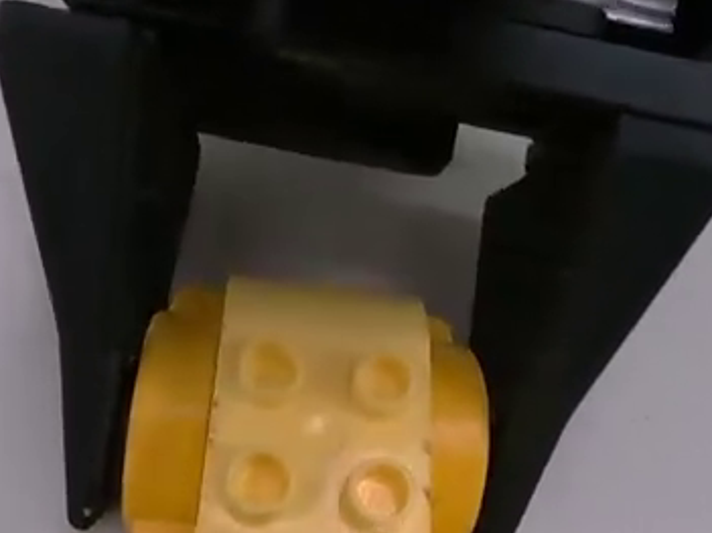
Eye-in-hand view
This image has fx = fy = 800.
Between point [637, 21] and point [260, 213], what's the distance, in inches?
3.5
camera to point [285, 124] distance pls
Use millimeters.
148
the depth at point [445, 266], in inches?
6.9
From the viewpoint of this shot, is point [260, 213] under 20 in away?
Yes
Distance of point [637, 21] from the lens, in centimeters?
11.2
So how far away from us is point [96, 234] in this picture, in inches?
4.4
